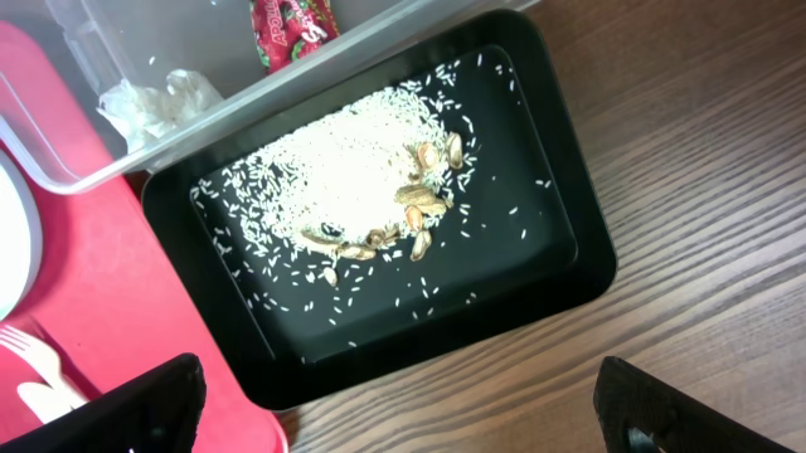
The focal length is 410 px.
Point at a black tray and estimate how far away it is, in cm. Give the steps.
Pixel: (533, 276)
Edges: (199, 309), (574, 140)
Size in the image = √((574 - 199)² + (309 - 140)²) = 411 px
Actual size ≈ 27.2 cm
Distance = focal length × actual size / size in the image = 410 × 27.2 / 411 = 27.1 cm
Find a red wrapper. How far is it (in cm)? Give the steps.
Pixel: (295, 27)
Edges: (256, 37), (334, 21)
Size in the image = √((334 - 256)² + (37 - 21)²) = 80 px
Actual size ≈ 5.1 cm
Distance = focal length × actual size / size in the image = 410 × 5.1 / 80 = 26.1 cm
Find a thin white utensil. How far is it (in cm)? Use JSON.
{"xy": [23, 344], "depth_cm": 33.5}
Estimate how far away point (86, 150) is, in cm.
23.9
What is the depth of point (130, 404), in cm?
7.0
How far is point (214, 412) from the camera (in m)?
0.34
